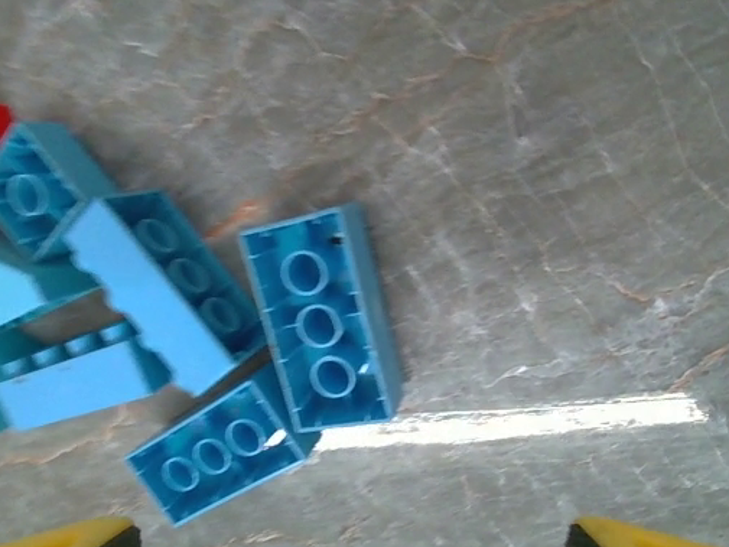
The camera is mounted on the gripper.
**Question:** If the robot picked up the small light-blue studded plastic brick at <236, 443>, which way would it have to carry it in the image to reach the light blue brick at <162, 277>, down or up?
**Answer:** up

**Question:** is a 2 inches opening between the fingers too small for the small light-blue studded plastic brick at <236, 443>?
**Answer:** Nope.

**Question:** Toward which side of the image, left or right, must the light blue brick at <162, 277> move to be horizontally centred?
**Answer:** right

